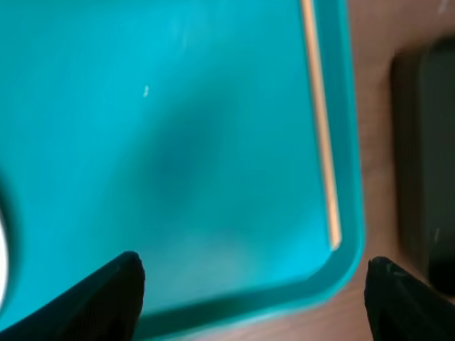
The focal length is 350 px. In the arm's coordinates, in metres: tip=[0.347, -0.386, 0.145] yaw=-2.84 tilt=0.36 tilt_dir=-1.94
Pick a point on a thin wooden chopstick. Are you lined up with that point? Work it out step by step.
Thin wooden chopstick: pixel (319, 114)
Spot straight below the gripper: (205, 161)
Offset right in the picture ≈ 0.079 m
Offset up in the picture ≈ 0.031 m
Picture right, in the arm's axes = (cos(yaw), sin(yaw)) = (cos(-2.84), sin(-2.84)) = (-0.955, -0.297)
Picture up, in the arm's axes = (-sin(yaw), cos(yaw)) = (0.297, -0.955)
Move = offset right × picture right + offset up × picture up = 0.079 × (-0.955, -0.297) + 0.031 × (0.297, -0.955) = (-0.066, -0.053) m
Target = tip + move = (0.347, -0.386) + (-0.066, -0.053) = (0.281, -0.439) m
Distance to move = √((-0.066)² + (-0.053)²) = 0.085 m
Lined up (within 0.02 m)? 0.085 ≥ 0.02, so no
